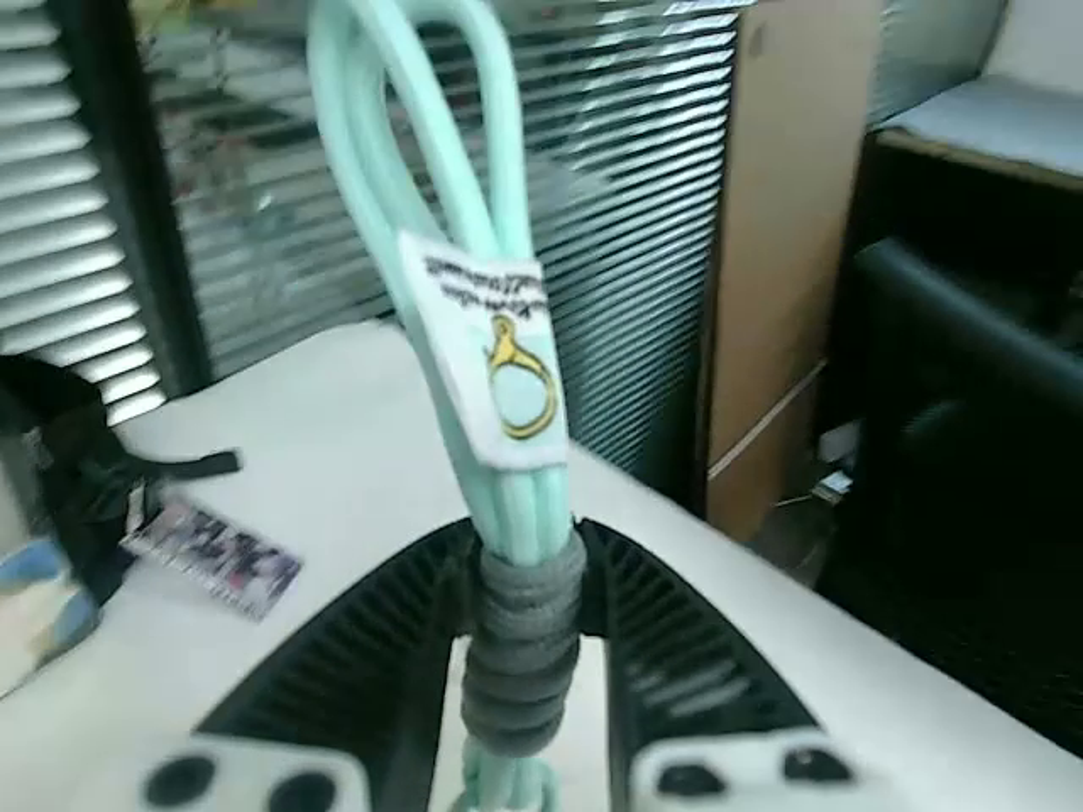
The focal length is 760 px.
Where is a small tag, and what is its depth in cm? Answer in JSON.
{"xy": [483, 308], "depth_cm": 10.9}
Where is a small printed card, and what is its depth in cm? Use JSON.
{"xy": [234, 565], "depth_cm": 48.9}
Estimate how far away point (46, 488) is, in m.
0.41
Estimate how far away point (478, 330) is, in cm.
10.8
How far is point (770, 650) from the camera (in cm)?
47.7
